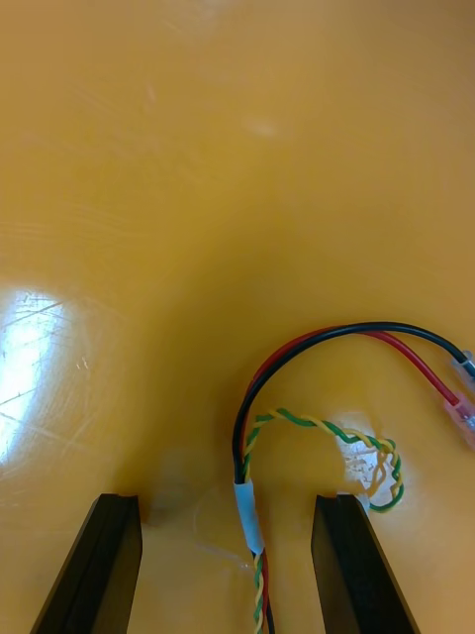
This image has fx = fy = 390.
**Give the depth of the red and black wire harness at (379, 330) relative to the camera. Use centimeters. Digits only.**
8.6

